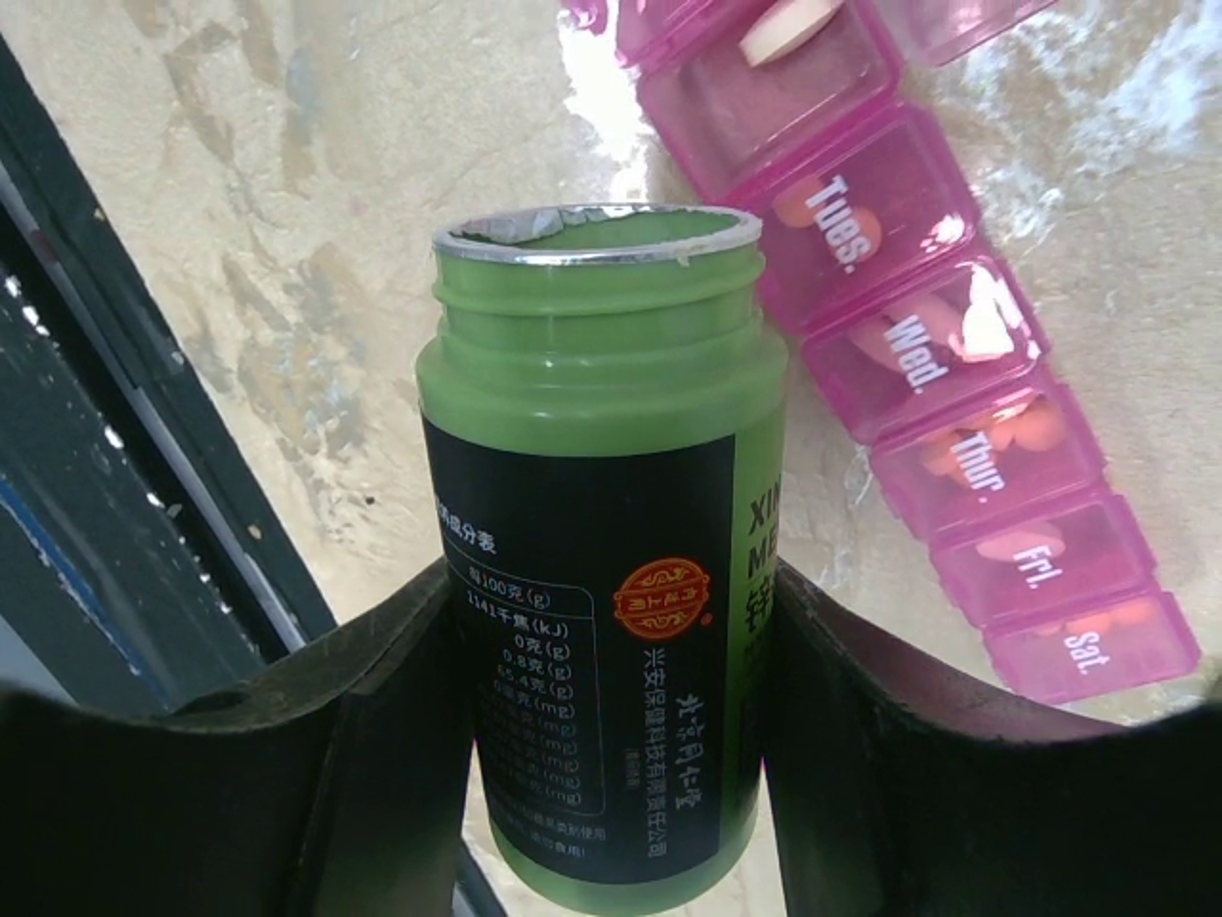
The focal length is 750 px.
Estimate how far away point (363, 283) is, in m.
0.188
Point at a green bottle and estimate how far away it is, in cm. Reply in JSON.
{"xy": [592, 533], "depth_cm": 8.8}
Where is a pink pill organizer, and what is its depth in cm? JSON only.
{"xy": [938, 363], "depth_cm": 14.3}
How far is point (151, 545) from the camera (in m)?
0.259
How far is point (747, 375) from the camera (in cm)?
8.7
